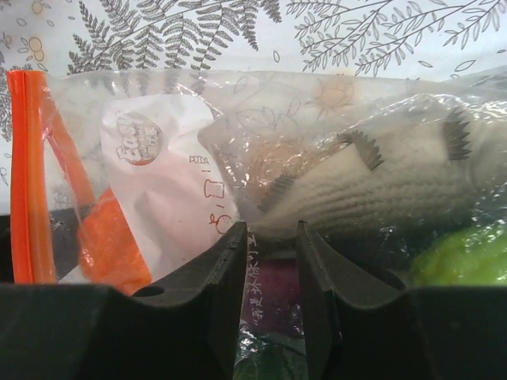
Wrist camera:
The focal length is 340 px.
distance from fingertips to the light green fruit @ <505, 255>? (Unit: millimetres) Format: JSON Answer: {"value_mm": 91}
